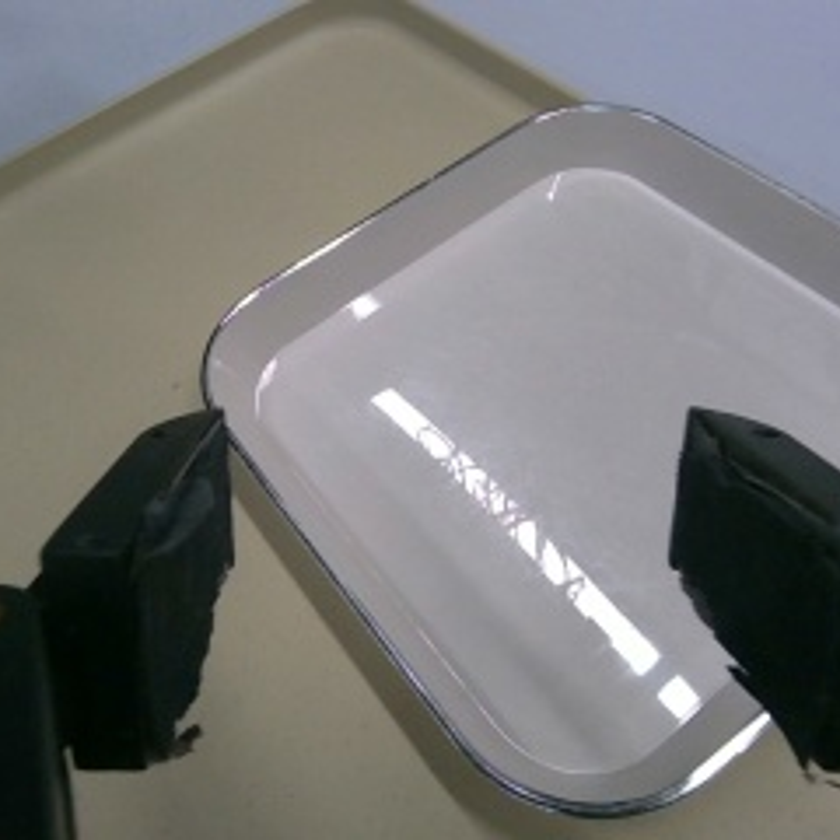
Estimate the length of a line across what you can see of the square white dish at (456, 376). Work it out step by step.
Physical span ≈ 15.3 cm
Edge pixels: (375, 635), (821, 210)
Span in the image = √((821 − 375)² + (635 − 210)²) = 616 px
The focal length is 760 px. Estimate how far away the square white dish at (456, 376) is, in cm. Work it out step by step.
Depth = focal length × physical span / span in the image = 760 × 15.3 / 616 = 18.9 cm
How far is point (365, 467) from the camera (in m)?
0.192
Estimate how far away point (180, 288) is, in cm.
23.8
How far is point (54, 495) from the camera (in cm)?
20.4
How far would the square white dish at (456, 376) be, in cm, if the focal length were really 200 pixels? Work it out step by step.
Depth = focal length × physical span / span in the image = 200 × 15.3 / 616 = 5.0 cm
